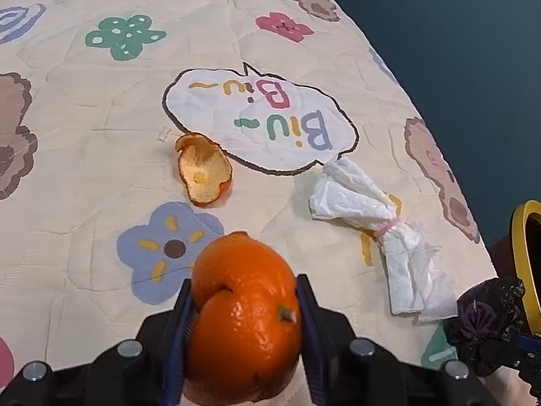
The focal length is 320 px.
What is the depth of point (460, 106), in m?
0.69
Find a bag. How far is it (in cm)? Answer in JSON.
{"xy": [487, 318], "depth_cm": 18.9}
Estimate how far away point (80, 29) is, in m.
0.32
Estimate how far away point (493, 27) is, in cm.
53.6
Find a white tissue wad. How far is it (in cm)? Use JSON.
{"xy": [411, 273], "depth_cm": 24.0}
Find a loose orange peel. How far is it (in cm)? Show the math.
Location: (205, 176)
Endpoints: (180, 176), (227, 157)
Apparent size = √((227 − 180)² + (176 − 157)²) = 51 px
Physical size ≈ 4.1 cm
Distance from the camera = focal length × physical size / apparent size = 320 × 4.1 / 51 = 25.7 cm
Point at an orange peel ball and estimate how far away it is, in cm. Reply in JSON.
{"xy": [244, 318], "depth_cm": 8.7}
